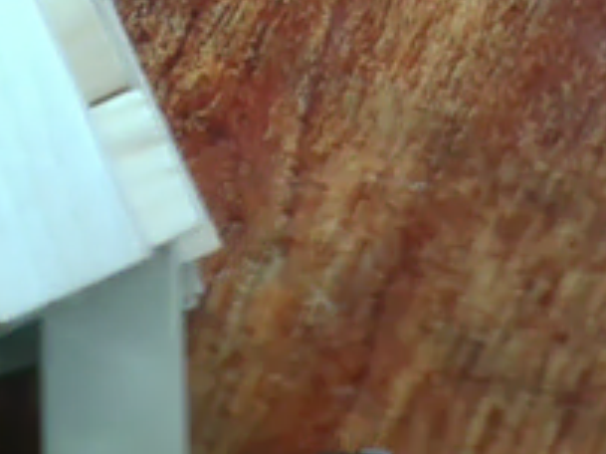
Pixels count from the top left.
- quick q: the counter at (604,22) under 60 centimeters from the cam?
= Yes.
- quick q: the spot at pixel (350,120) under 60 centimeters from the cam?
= Yes.
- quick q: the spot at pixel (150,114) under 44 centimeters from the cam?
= Yes.
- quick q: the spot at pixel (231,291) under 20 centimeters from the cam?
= No.
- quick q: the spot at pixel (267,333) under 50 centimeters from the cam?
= Yes.
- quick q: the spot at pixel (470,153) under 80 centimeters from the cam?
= Yes.
